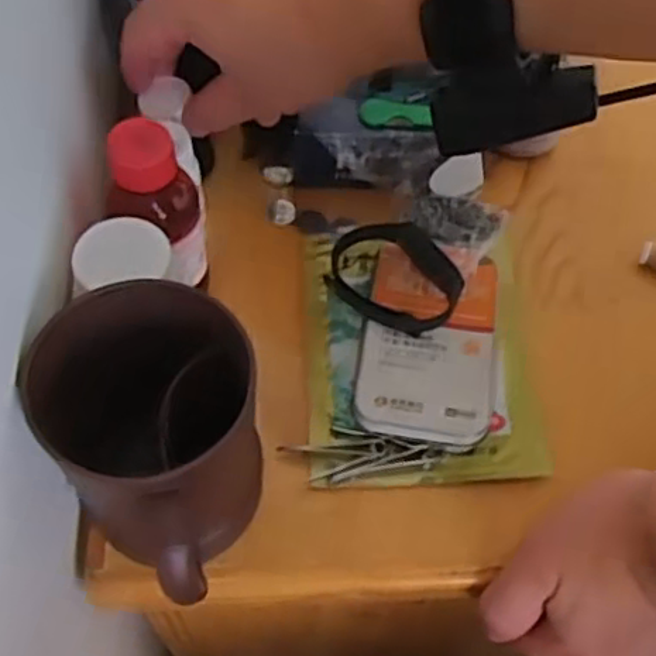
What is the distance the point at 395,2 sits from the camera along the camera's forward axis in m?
0.330

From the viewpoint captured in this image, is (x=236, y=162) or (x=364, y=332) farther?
(x=236, y=162)

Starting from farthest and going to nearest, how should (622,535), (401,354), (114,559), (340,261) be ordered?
(340,261) > (401,354) > (114,559) > (622,535)

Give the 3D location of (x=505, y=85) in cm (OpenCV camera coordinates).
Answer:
(7.5, -10.3, 36.3)

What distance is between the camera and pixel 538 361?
1.418 feet

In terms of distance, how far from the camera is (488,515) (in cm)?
39.0

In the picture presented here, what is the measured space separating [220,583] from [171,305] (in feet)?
0.422

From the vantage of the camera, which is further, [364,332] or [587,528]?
[364,332]

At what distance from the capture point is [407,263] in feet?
1.425

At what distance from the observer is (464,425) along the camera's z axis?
39.3 centimetres

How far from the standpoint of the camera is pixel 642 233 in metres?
0.493

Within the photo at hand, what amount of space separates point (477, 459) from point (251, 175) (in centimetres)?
21.2

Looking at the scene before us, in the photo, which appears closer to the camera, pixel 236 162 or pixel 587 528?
pixel 587 528

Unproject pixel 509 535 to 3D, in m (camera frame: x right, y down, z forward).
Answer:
(0.084, 0.096, 0.386)

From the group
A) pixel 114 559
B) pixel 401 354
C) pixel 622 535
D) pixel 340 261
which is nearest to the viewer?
pixel 622 535

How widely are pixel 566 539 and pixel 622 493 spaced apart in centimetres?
3.6

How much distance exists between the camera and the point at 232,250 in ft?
1.533

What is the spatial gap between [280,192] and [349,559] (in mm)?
218

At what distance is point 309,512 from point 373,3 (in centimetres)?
22.2

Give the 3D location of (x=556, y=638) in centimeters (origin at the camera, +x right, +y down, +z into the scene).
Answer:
(10.1, 13.7, 36.7)

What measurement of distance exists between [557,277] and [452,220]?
2.58 inches

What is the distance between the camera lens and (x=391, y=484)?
1.296ft

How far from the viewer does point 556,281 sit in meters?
0.458
